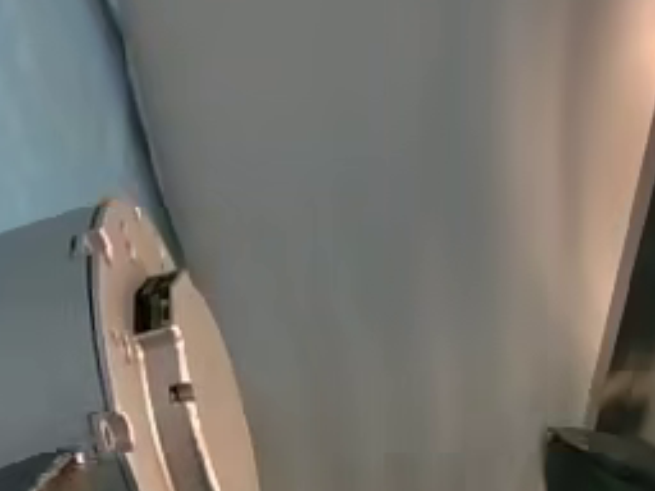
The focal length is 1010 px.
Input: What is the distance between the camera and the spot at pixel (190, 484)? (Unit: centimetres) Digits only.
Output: 16.5
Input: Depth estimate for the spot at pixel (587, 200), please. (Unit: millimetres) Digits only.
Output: 876
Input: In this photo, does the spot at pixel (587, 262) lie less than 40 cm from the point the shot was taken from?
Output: No
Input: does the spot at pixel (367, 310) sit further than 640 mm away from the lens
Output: Yes
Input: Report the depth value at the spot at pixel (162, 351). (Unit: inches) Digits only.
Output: 6.8
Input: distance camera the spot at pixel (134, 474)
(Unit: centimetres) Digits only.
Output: 14.5
